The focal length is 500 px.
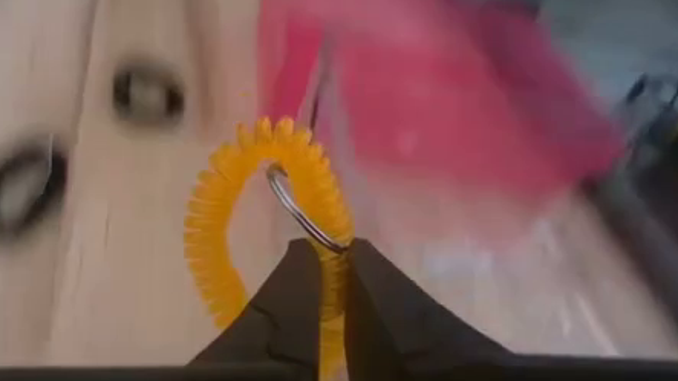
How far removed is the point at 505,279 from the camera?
327 mm

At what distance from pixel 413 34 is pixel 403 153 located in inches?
6.23

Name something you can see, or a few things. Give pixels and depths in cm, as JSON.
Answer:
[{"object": "orange spring keychain", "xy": [253, 237], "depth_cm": 26.7}]

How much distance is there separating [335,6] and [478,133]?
164mm

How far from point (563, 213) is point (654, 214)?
5.8 cm

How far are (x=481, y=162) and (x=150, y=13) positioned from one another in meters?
0.280

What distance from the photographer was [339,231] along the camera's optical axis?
4.14 inches

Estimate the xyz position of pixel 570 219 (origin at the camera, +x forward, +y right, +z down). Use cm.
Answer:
(39.8, 17.3, 2.2)

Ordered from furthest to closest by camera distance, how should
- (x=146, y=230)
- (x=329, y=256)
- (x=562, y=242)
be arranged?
(x=562, y=242)
(x=146, y=230)
(x=329, y=256)

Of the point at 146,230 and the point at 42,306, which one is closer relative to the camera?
the point at 42,306

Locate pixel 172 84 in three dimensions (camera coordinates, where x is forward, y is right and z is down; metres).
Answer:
(0.319, -0.112, -0.071)

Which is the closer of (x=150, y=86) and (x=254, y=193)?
(x=254, y=193)

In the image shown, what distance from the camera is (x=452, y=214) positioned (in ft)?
1.134

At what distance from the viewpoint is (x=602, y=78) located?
9.970 feet

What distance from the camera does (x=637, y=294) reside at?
0.371m

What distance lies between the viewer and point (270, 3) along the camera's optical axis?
0.407 m

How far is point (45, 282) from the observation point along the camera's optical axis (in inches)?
8.11

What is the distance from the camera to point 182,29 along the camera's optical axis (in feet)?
1.193
